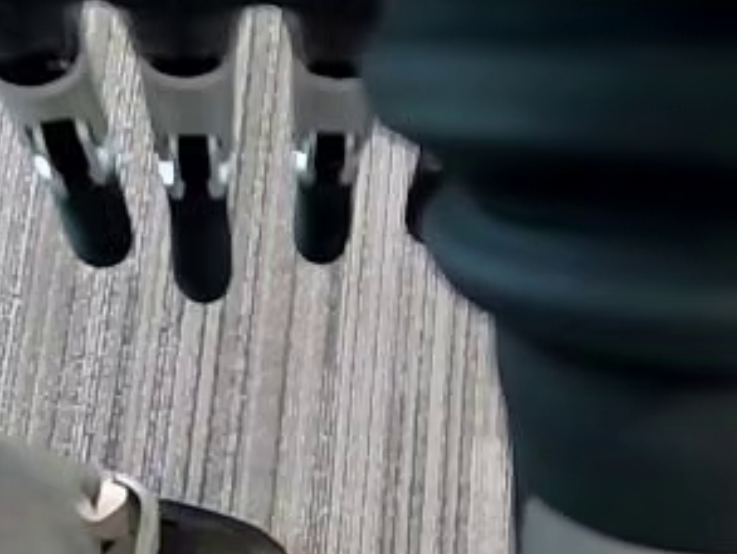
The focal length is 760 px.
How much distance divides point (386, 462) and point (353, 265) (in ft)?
0.462

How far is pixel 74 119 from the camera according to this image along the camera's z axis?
0.143 metres

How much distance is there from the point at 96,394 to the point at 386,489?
7.94 inches

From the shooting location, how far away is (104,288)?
1.599ft

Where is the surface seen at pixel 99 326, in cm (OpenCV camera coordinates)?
(-17.3, 3.0, 47.9)

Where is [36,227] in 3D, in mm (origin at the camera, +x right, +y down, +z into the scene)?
(-214, -32, 486)

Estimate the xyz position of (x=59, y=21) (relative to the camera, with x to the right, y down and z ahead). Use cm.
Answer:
(-4.0, -3.2, 10.3)

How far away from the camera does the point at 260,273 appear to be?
52.8cm

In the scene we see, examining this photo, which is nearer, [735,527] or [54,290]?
[735,527]

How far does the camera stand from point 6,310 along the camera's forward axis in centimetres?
46.3

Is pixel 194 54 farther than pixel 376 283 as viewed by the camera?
No

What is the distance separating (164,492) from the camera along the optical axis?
45.5cm

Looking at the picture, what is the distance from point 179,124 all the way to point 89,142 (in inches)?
0.76

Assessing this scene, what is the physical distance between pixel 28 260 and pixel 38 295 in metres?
0.024

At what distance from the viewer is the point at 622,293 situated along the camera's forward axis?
5.2cm

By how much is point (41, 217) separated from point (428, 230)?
0.479 m

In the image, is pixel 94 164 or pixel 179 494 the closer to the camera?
pixel 94 164

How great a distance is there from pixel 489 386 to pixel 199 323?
0.698ft

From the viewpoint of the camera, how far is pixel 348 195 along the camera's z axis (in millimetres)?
181

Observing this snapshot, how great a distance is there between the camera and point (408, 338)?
55.0 centimetres

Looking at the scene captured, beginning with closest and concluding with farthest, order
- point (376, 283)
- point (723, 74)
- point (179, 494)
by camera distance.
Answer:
point (723, 74), point (179, 494), point (376, 283)

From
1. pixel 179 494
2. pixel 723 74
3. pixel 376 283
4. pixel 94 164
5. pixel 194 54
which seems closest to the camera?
pixel 723 74

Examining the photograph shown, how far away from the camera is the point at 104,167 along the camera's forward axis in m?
0.157
